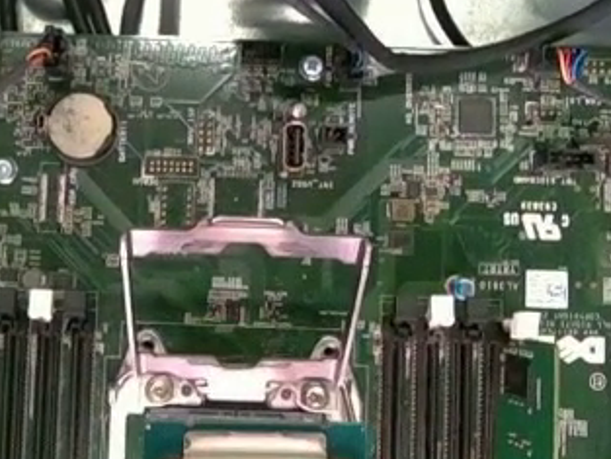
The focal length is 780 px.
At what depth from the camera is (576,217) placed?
251mm

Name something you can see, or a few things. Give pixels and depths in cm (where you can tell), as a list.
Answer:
- cpu cover [246,241]
- green circuit board [506,206]: 24.9 cm

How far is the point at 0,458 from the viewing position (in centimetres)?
22.2

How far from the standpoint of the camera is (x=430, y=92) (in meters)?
0.248

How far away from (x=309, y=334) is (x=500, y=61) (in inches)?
4.13

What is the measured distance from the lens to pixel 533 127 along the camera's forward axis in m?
0.251

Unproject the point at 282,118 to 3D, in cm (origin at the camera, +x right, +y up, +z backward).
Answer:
(-0.8, 3.5, -24.2)

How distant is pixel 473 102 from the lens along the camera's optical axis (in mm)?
250

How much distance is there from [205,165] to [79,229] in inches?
1.73

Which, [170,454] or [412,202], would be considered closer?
[170,454]

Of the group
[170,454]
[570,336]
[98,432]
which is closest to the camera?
[170,454]

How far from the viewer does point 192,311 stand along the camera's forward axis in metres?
0.235

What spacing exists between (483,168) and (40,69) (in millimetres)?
142

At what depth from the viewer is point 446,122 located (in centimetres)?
24.8

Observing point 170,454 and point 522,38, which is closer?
point 170,454

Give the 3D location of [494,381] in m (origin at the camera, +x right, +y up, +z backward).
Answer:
(0.055, -0.045, -0.237)

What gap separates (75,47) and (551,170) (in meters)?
0.154

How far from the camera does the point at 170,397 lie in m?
0.227
